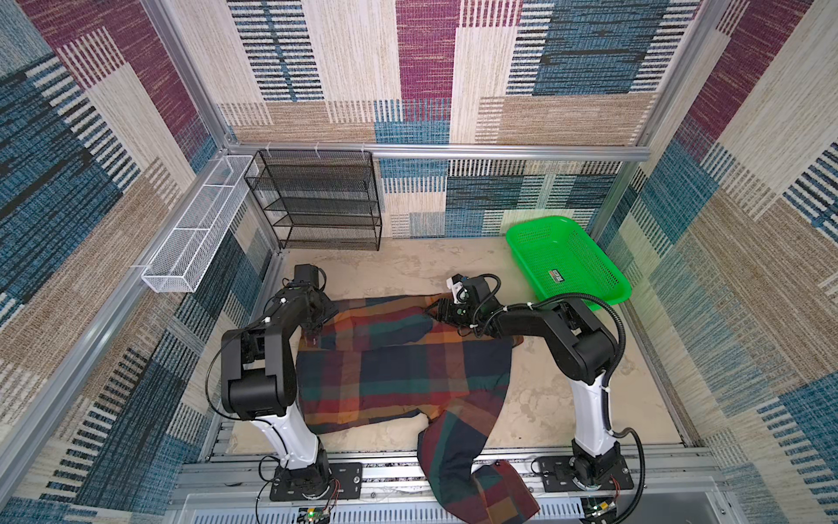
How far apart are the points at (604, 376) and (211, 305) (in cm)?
94.2
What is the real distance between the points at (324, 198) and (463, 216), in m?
0.492
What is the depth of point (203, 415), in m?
0.849
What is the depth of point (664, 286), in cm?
92.0
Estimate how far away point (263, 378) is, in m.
0.493
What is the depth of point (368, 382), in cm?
87.8
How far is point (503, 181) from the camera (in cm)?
109.8
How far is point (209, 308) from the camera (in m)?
0.884
